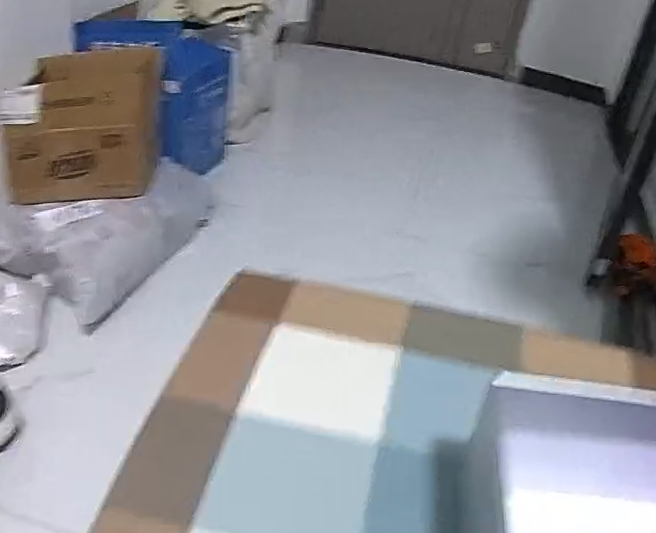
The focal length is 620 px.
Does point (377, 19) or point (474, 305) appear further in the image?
point (377, 19)

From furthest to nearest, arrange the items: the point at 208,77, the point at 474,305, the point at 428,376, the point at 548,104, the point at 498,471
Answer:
the point at 548,104
the point at 208,77
the point at 474,305
the point at 428,376
the point at 498,471

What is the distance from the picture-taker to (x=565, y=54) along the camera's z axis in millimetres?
2220

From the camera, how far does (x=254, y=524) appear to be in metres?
0.214

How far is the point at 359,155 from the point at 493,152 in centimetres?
39.6

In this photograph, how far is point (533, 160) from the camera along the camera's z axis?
1.664 metres

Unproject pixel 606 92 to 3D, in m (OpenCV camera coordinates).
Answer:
(1.039, -0.749, 2.232)

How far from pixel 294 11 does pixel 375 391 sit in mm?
2399

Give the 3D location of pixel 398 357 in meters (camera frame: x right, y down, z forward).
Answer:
(0.034, 0.044, 0.298)

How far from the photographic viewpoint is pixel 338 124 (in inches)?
67.31

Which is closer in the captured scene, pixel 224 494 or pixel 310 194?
pixel 224 494

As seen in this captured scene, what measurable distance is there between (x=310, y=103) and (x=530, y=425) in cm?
172.8

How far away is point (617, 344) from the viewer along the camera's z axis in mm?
991

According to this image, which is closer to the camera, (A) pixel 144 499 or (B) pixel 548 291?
(A) pixel 144 499

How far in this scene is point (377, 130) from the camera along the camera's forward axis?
5.606 feet

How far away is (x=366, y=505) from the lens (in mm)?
224

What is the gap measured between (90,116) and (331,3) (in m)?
1.678

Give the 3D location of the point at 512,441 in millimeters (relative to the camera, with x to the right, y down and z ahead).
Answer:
(68, 64, 214)

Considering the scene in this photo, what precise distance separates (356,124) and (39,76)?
927mm

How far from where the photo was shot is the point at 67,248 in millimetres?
928

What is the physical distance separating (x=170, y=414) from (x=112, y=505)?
0.051 m

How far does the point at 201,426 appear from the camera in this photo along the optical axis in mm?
253

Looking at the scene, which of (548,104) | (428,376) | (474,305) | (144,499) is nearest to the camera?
(144,499)
